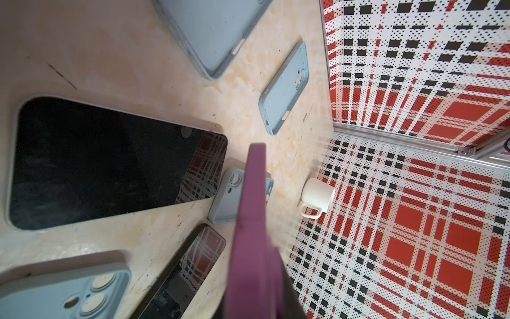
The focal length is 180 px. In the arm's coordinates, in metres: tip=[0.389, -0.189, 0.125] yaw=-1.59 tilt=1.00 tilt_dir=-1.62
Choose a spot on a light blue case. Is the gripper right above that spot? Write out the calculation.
Light blue case: at (282, 92)
Spot straight below the gripper: (147, 189)
Gap right in the picture ≈ 0.235 m
Gap up in the picture ≈ 0.038 m
Picture right, in the arm's axes = (cos(yaw), sin(yaw)) = (cos(-1.59), sin(-1.59)) = (-0.019, -1.000)
Picture up, in the arm's axes = (-sin(yaw), cos(yaw)) = (1.000, -0.019)
Move = gap right × picture right + gap up × picture up = 0.235 × (-0.019, -1.000) + 0.038 × (1.000, -0.019) = (0.034, -0.236) m
Target = tip + move = (0.389, -0.189) + (0.034, -0.236) = (0.423, -0.425) m
Length of the move = √(0.034² + (-0.236)²) = 0.238 m
Lined up (within 0.02 m)? 0.238 ≥ 0.02, so no
